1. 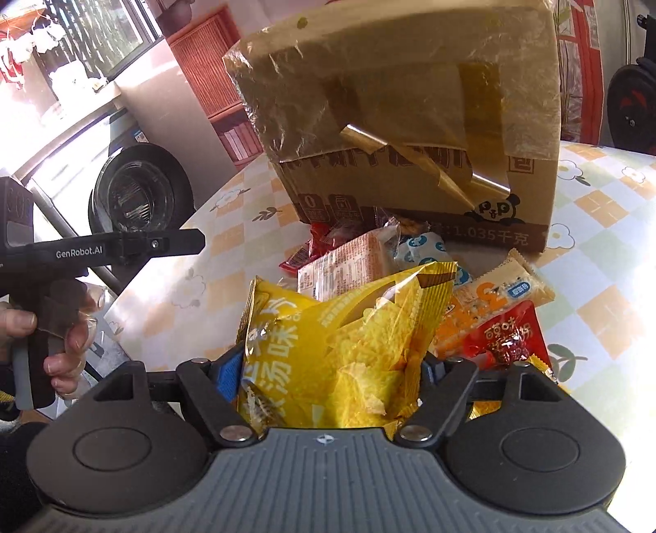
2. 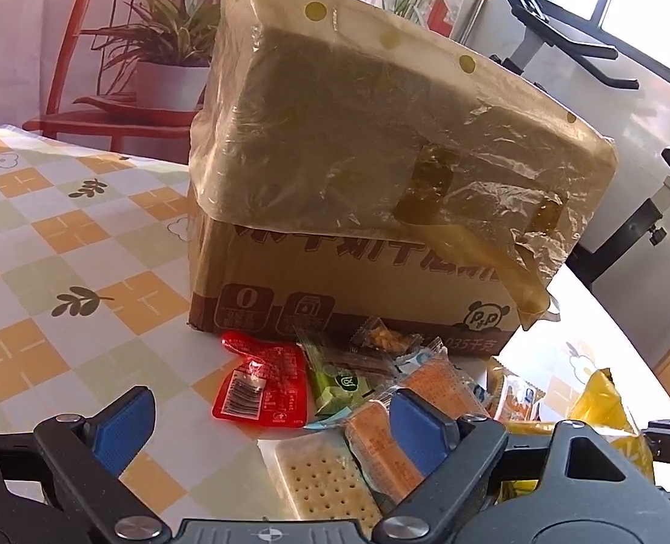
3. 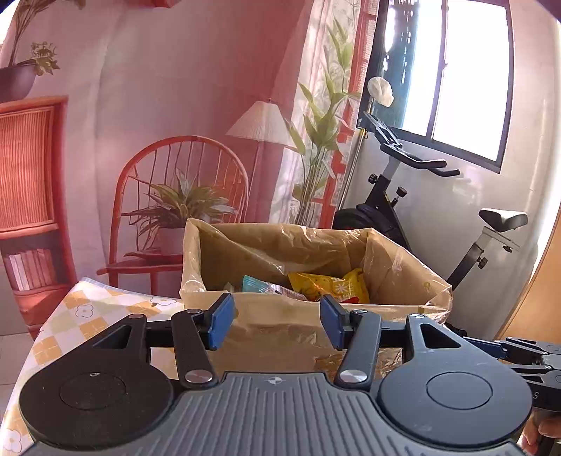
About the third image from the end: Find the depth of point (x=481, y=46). 135 mm
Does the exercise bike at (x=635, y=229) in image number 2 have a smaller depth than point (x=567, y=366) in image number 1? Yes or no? no
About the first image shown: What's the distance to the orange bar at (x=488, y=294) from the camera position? 197 mm
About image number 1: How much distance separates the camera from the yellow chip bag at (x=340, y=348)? 101 mm
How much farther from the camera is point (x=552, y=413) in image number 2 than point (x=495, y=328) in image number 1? 203 mm
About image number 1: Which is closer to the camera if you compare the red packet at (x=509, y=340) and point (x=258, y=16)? the red packet at (x=509, y=340)
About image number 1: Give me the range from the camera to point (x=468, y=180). 221 mm
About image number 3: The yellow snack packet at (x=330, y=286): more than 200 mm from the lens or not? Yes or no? yes
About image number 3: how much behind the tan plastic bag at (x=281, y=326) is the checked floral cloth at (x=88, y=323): 181 mm
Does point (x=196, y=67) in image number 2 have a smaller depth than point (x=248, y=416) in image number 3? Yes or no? no
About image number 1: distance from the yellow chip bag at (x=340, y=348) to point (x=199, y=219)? 512 mm
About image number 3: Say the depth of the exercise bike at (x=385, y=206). 1212 mm
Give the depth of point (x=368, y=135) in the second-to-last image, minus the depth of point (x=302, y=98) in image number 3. -529 mm
